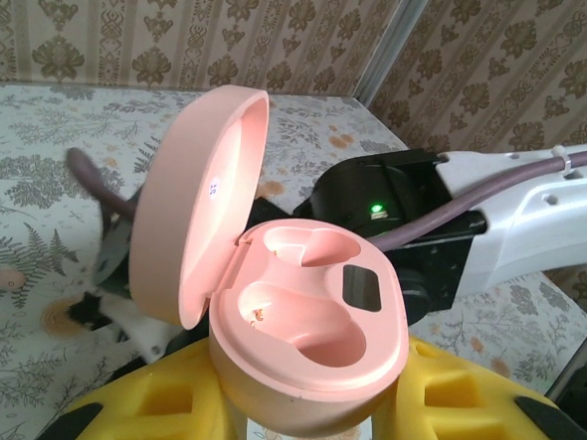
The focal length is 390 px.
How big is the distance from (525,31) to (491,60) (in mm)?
75

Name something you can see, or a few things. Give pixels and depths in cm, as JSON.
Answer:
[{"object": "open pink charging case", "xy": [306, 324], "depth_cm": 7.8}]

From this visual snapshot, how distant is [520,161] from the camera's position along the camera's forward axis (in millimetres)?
188

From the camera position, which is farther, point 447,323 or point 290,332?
point 447,323

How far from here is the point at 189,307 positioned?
7.3cm

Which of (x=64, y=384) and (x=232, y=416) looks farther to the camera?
(x=64, y=384)

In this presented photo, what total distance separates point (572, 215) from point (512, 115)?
2.336 feet

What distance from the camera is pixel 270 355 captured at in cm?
6.3

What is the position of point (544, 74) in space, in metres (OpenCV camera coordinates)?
(0.479, -0.277, 0.720)

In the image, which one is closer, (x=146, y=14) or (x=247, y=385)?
(x=247, y=385)

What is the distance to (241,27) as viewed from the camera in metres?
0.713

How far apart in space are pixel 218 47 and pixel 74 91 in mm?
268

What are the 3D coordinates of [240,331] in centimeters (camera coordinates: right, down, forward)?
(-0.9, 1.9, 6.7)

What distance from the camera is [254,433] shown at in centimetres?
33.9

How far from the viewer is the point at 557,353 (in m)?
0.573

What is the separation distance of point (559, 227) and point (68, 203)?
45.7 cm

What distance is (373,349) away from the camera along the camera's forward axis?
0.068 metres

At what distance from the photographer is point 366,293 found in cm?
8.3
